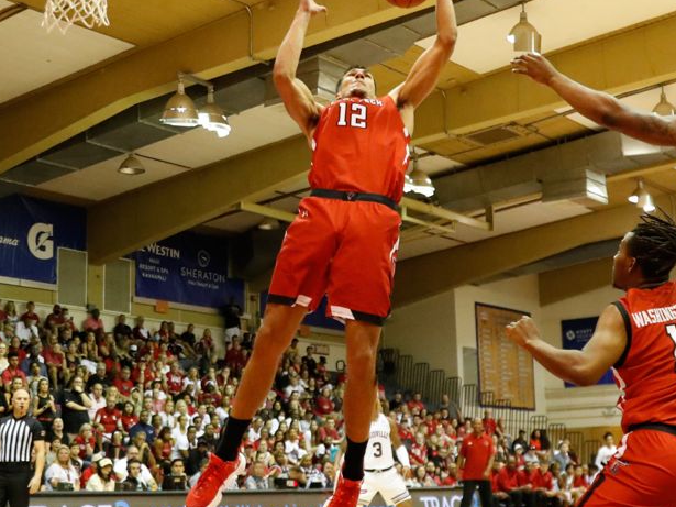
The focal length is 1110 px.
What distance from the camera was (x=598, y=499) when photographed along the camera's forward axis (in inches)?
157

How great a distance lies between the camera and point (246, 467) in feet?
56.9

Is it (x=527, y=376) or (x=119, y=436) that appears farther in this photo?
(x=527, y=376)

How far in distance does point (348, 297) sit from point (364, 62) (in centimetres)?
1121

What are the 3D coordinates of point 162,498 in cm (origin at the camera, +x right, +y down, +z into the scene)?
(-239, 333, 1488)

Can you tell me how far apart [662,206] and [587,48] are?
32.7ft

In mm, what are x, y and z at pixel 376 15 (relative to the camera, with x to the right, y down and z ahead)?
(472, -2960, 14074)

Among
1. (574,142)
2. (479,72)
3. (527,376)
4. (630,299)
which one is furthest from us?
(527,376)

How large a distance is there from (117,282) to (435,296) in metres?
10.5

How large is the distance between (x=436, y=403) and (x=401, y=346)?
7.66ft

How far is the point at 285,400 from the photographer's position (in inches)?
922

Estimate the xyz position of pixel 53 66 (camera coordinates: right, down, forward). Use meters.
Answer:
(-4.34, -2.85, 16.89)

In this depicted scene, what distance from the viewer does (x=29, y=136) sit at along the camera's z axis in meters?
17.8

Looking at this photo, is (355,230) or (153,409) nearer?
(355,230)

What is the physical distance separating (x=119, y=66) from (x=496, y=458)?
12.4 meters

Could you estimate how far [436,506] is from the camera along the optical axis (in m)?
20.0

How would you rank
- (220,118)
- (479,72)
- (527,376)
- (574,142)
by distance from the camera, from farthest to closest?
(527,376), (574,142), (479,72), (220,118)

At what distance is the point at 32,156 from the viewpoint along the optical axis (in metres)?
18.3

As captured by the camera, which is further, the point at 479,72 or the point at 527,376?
the point at 527,376

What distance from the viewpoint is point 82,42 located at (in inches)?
633

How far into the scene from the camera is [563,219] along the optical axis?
92.7 feet

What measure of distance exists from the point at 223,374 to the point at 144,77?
8.49 metres

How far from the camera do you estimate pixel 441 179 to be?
24.6 metres
